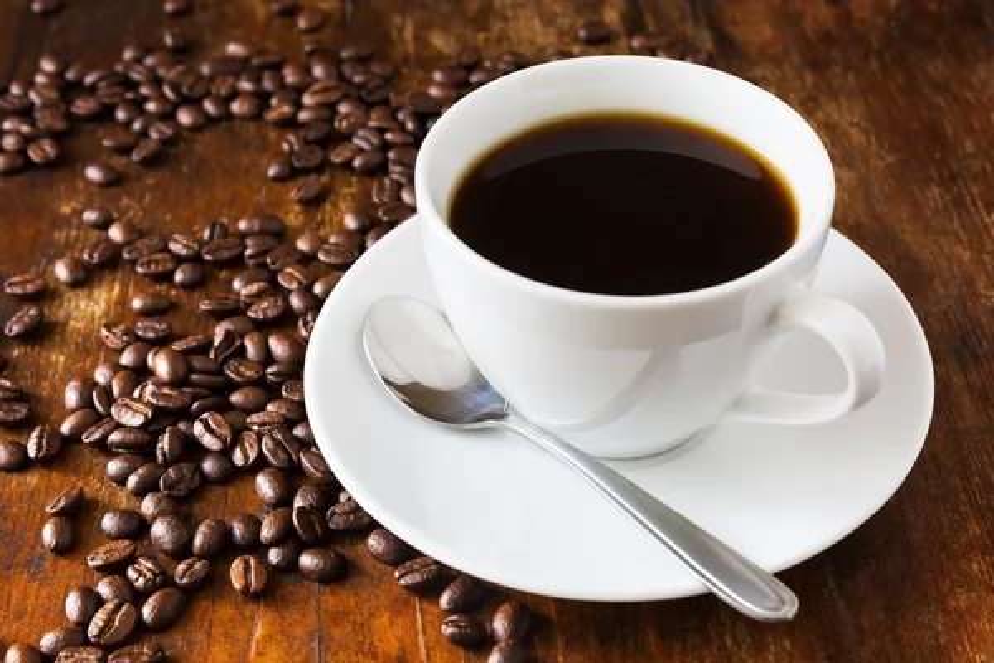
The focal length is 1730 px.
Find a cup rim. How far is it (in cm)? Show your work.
Location: (593, 297)
Opposite edges: (414, 181), (829, 211)
Span in the image = sqrt((829 - 414)^2 + (211 - 181)^2) = 416 px
Physical span ≈ 8.9 cm
Depth = focal length * physical span / span in the image = 1730 * 8.9 / 416 = 37.0 cm
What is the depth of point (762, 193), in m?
0.409
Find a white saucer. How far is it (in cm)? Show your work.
Location: (569, 517)
Opposite edges: (325, 453), (916, 453)
Span in the image = 916 - 325 = 591 px
Physical span ≈ 13.7 cm
Depth = focal length * physical span / span in the image = 1730 * 13.7 / 591 = 40.1 cm
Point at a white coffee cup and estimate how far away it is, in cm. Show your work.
Location: (660, 335)
Opposite edges: (428, 136), (852, 408)
Span in the image = sqrt((852 - 428)^2 + (408 - 136)^2) = 504 px
Physical span ≈ 11.3 cm
Depth = focal length * physical span / span in the image = 1730 * 11.3 / 504 = 38.8 cm
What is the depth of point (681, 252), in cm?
39.6
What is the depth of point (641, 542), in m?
0.387
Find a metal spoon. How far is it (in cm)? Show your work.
Location: (476, 403)
Opposite edges: (366, 320), (791, 615)
Span in the image = sqrt((791 - 366)^2 + (615 - 320)^2) = 517 px
Physical span ≈ 12.5 cm
Depth = focal length * physical span / span in the image = 1730 * 12.5 / 517 = 41.8 cm
